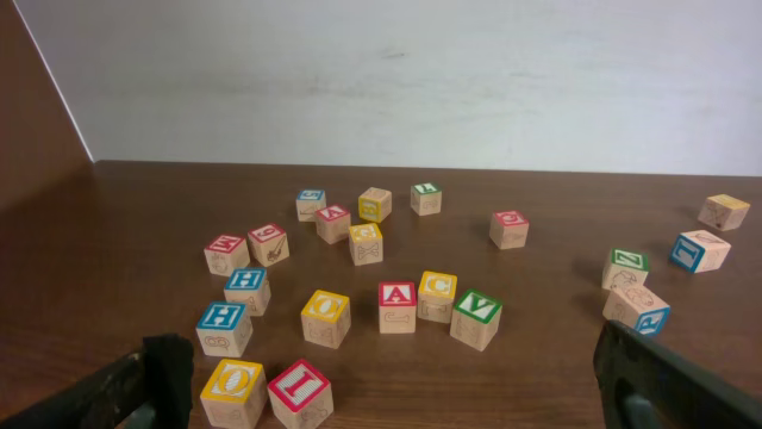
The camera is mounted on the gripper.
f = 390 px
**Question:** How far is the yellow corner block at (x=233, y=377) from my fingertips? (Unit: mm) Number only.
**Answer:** 199

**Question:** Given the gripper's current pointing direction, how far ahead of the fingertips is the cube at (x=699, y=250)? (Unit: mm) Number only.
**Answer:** 253

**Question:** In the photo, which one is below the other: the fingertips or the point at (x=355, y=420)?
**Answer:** the point at (x=355, y=420)

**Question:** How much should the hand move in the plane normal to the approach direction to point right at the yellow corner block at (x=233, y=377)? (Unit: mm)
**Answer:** left by 97, down by 135

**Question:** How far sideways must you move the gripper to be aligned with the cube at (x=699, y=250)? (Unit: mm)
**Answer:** right by 313

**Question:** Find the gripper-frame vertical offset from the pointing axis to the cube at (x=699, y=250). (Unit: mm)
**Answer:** down by 125

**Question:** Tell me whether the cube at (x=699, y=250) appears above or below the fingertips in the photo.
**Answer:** above

